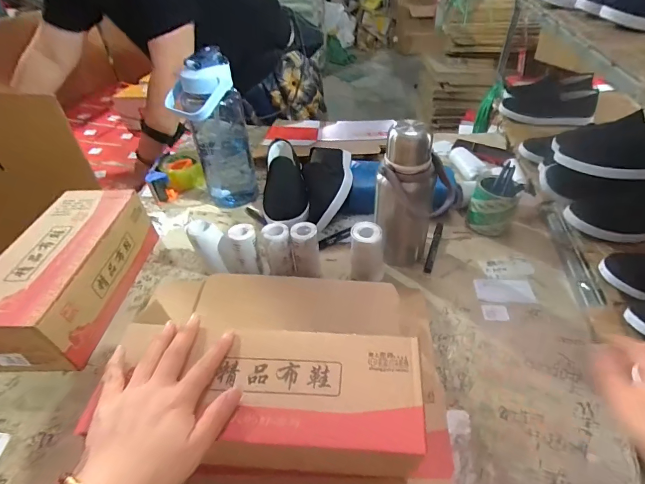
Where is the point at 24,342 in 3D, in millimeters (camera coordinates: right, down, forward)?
(-377, 131, 474)

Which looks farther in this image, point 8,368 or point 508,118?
point 508,118

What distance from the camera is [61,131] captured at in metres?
0.709

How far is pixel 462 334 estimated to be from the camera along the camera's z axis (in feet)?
1.749

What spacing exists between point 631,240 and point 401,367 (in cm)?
62.6

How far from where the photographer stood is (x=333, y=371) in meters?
0.321

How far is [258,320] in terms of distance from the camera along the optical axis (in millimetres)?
403

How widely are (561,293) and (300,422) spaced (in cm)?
52.3

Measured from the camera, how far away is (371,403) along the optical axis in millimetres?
300

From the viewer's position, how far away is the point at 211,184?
82.6cm

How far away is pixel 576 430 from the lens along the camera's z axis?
42.3 cm

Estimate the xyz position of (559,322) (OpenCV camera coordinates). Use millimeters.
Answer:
(382, 130, 533)

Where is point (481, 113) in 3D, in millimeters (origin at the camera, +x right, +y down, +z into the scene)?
(641, -512, 1417)

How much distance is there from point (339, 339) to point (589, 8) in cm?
99.6

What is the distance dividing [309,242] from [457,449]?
1.187 ft

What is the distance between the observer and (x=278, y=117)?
127.2cm

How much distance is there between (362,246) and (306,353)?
26.6 centimetres

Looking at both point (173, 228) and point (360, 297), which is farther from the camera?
point (173, 228)

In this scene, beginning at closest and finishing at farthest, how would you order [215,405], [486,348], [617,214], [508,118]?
[215,405]
[486,348]
[617,214]
[508,118]

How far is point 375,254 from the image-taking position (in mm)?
582

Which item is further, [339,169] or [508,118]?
[508,118]

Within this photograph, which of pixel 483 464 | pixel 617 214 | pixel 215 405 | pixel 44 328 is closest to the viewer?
pixel 215 405

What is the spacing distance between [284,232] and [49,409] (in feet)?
1.291
